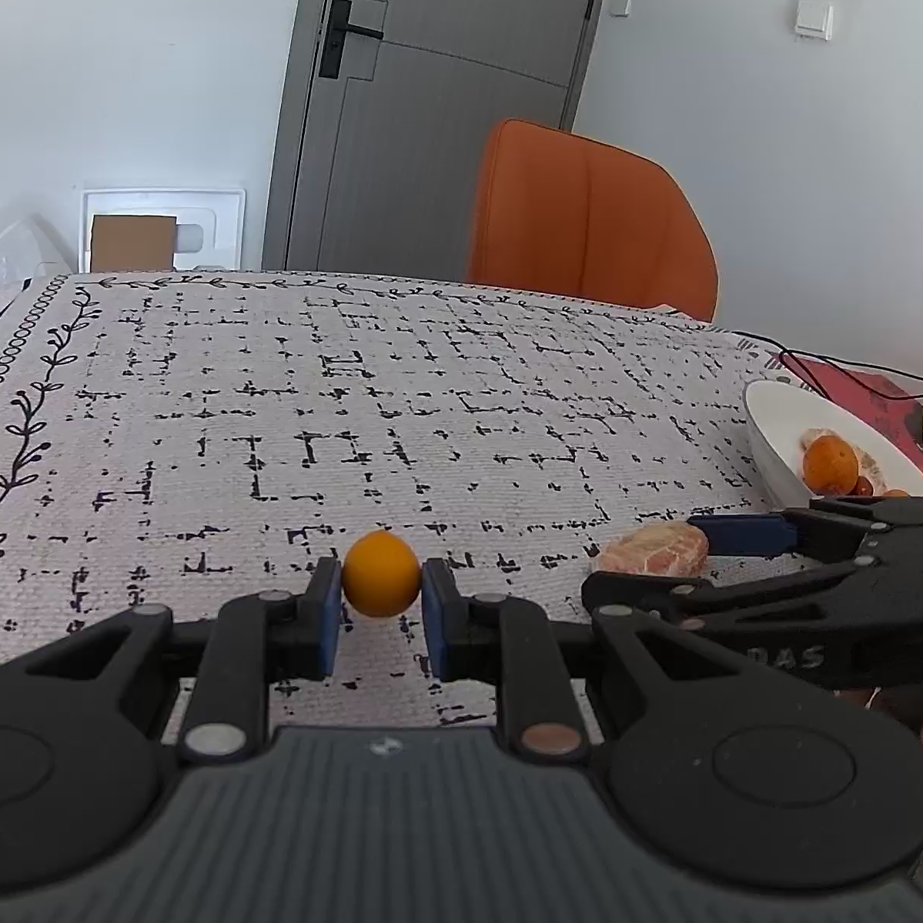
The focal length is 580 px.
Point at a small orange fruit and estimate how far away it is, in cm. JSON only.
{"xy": [379, 566], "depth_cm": 14.5}
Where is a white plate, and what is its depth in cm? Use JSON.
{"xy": [781, 410], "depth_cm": 34.3}
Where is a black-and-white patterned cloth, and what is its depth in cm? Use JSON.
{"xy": [135, 438], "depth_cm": 23.8}
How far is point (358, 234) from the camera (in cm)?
162.2
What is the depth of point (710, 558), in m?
0.238
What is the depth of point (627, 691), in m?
0.072
